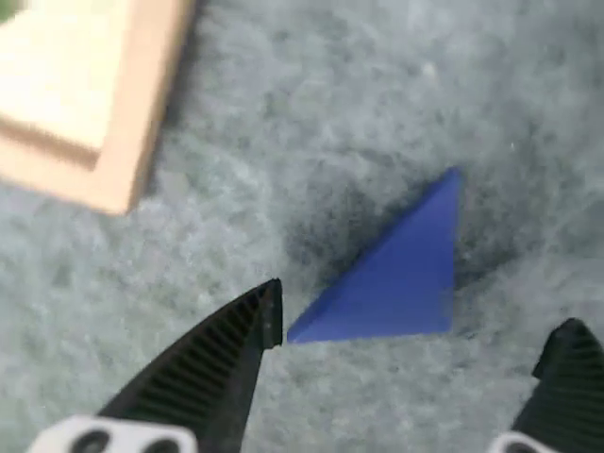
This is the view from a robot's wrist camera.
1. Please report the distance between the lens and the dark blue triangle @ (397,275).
4.7 in
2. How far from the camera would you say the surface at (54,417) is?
6.0 in
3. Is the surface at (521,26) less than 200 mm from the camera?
yes
